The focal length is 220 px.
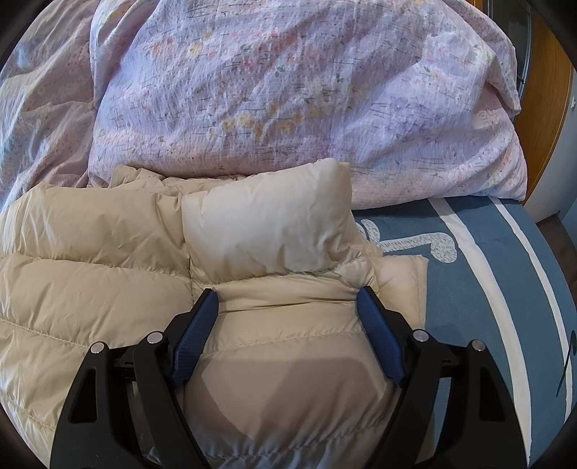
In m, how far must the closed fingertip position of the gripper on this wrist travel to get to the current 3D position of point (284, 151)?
0.096

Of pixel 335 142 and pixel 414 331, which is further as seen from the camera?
pixel 335 142

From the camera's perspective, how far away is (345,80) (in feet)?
0.370

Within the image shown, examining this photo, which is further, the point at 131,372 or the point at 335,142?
the point at 335,142

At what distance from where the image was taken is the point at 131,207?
101 mm

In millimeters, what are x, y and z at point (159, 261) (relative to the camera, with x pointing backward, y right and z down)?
(-104, -68, 14)

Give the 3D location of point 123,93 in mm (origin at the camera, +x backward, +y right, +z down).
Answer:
(-117, -135, -115)

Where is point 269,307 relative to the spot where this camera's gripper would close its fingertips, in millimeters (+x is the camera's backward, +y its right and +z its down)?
(25, -10, -1)

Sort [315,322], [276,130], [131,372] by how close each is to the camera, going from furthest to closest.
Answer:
[276,130]
[315,322]
[131,372]

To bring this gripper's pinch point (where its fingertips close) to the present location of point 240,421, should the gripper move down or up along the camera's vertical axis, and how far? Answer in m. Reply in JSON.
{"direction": "down", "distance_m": 0.032}

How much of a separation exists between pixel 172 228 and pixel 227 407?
0.303 feet

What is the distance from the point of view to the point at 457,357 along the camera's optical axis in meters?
0.058

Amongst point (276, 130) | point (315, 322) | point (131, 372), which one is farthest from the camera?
point (276, 130)

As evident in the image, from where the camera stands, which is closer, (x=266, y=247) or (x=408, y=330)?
(x=408, y=330)

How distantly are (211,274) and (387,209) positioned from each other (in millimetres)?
151

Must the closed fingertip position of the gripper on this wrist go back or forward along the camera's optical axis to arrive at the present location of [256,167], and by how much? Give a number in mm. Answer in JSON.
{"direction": "forward", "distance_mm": 25}

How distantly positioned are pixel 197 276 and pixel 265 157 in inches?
3.59

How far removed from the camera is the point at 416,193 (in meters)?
0.160

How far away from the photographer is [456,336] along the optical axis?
107 millimetres

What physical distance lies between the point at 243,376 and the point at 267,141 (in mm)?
136

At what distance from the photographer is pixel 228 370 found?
0.075 m

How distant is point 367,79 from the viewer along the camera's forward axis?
11.2 centimetres

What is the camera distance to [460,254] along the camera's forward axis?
0.490ft

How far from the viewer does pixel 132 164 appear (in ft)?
0.476

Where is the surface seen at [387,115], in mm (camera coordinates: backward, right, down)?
(-127, 68, -81)

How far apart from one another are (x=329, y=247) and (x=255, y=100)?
10.0 cm

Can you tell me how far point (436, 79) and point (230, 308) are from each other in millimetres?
195
